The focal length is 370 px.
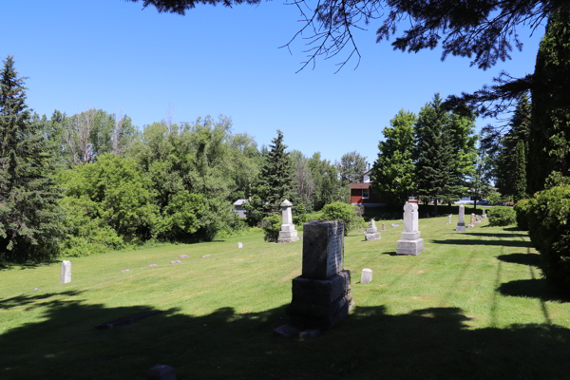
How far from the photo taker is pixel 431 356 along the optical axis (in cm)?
490

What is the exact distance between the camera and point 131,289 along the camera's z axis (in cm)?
1210

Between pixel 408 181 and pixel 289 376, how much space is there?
46134 millimetres

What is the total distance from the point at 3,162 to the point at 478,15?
77.8 ft

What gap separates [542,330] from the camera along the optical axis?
19.0 ft

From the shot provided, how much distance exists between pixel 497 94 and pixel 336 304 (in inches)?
165

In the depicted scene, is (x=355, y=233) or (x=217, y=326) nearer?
(x=217, y=326)

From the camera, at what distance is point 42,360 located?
5586mm

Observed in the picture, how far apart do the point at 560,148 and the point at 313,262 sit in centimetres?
1455

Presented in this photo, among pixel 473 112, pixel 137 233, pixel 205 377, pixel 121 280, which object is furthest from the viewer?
pixel 137 233

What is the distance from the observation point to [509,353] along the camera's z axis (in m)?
4.89

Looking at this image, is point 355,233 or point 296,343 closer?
point 296,343

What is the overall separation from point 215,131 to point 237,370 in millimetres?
39119

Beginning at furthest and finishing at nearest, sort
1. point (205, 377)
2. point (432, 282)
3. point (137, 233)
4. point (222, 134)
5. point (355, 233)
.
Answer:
point (222, 134) → point (137, 233) → point (355, 233) → point (432, 282) → point (205, 377)

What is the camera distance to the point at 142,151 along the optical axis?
1401 inches

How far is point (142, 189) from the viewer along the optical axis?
107ft

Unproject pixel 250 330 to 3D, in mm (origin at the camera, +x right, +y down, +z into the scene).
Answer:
(-616, 2490, 6562)

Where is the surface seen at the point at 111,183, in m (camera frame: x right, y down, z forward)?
(-14.85, -0.53, 31.62)

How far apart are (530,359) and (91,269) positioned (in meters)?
20.3

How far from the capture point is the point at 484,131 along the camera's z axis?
594 cm

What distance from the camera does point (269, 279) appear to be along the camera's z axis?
1116cm

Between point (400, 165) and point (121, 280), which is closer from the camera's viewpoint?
point (121, 280)

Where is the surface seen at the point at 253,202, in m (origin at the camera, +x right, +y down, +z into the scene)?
(-4.00, 1.61, 46.47)
